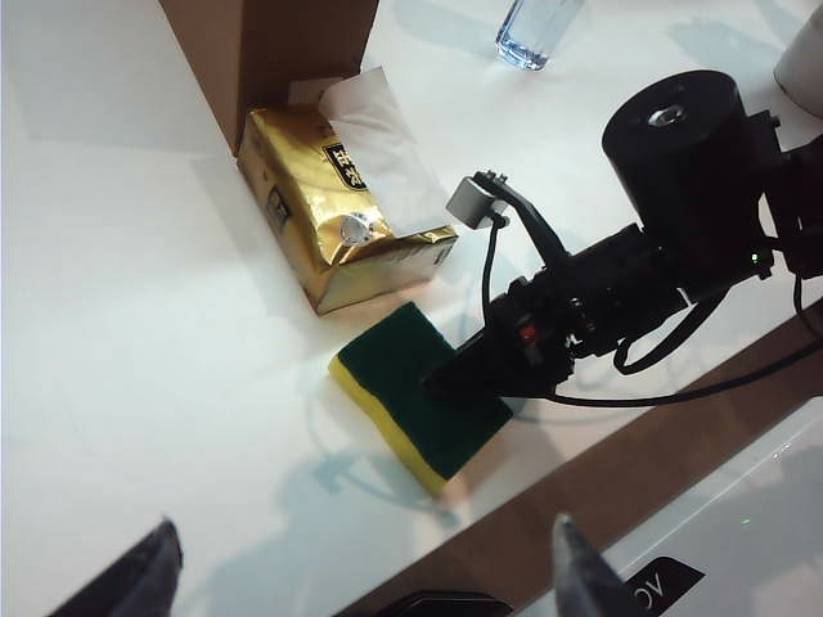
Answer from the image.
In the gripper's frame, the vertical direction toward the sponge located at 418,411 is down.
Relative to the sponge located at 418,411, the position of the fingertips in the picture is lower.
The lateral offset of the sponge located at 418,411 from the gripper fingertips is 0.5 cm to the right.
